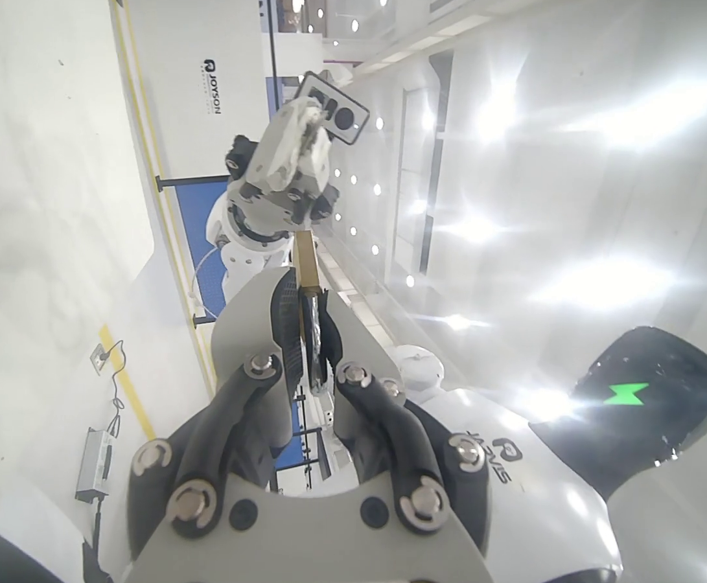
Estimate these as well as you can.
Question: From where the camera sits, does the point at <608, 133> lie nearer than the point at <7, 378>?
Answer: No.

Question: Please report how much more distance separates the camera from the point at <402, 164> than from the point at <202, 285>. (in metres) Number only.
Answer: 2.36

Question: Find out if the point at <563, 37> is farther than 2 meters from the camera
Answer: Yes.

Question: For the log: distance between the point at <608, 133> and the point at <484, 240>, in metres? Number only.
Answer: 1.82

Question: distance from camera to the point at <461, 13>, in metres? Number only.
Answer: 4.00

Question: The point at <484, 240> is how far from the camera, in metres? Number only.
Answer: 4.78

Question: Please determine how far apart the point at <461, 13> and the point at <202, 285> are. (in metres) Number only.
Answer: 4.72

